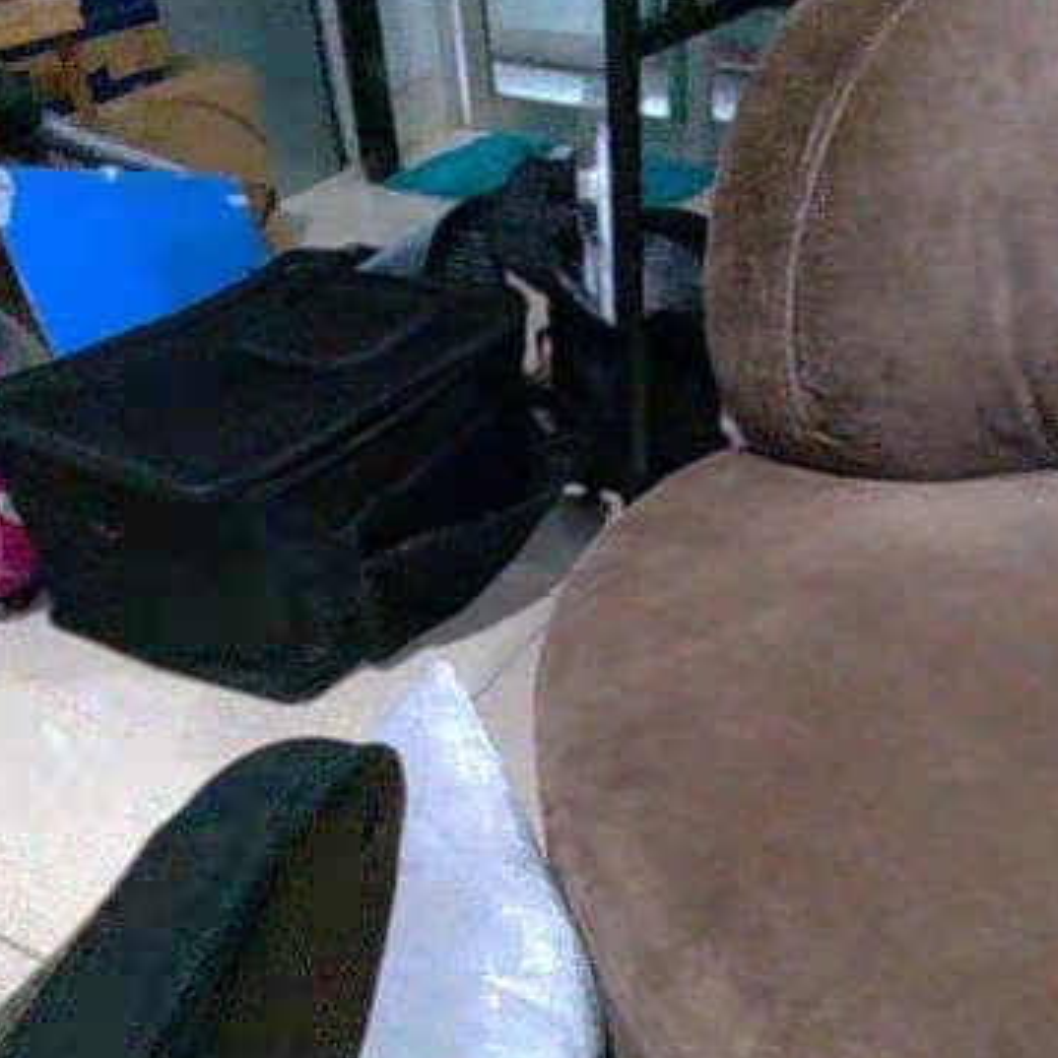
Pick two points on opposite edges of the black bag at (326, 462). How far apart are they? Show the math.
True size ≈ 49.6 cm
Endpoints: (47, 581), (520, 380)
Size in pixels = sqrt((520 - 47)^2 + (581 - 380)^2) = 514 px
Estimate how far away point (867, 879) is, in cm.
45.4
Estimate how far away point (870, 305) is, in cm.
64.6
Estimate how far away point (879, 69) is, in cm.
60.9
